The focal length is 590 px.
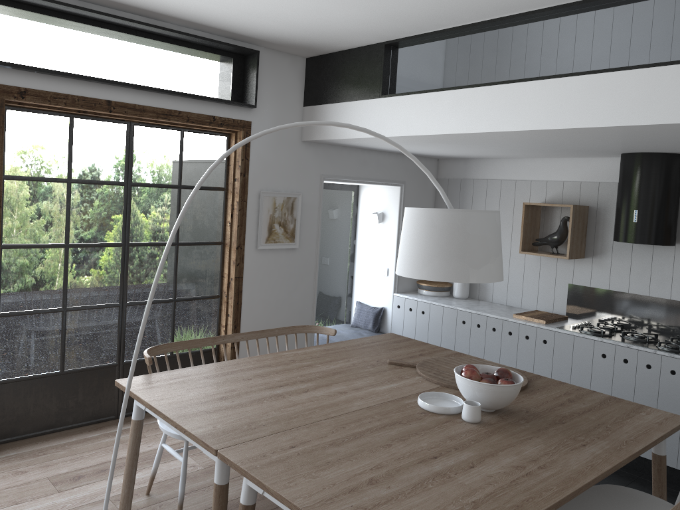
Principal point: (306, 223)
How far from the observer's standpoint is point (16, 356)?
377 centimetres

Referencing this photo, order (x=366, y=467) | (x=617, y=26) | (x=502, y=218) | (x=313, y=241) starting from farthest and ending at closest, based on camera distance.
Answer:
(x=502, y=218) → (x=313, y=241) → (x=617, y=26) → (x=366, y=467)

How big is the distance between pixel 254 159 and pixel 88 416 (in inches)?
88.1

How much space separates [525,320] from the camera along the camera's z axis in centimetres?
492

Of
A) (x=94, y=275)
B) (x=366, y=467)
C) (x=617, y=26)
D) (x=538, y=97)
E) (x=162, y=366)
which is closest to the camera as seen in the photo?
(x=366, y=467)

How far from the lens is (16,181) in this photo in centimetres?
369

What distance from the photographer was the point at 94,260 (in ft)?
13.3

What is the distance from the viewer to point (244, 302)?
15.5 ft

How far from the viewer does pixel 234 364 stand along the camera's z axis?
10.6 feet

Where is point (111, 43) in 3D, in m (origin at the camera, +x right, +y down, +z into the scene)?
(-1.33, -1.22, 3.99)

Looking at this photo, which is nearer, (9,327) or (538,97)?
(538,97)

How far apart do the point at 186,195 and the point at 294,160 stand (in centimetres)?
99

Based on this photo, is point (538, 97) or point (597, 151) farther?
point (597, 151)

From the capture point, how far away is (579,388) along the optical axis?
3143 millimetres

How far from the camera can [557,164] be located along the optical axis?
525cm

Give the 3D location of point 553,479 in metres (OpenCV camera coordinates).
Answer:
(0.88, 0.91, 2.08)

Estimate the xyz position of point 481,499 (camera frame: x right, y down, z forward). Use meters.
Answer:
(0.58, 0.90, 1.92)

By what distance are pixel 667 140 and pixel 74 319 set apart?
395 centimetres

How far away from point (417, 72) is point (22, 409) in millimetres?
3493

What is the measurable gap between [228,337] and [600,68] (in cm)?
263

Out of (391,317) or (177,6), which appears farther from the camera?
(391,317)

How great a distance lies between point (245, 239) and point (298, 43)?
5.16ft

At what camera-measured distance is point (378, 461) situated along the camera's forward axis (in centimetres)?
215
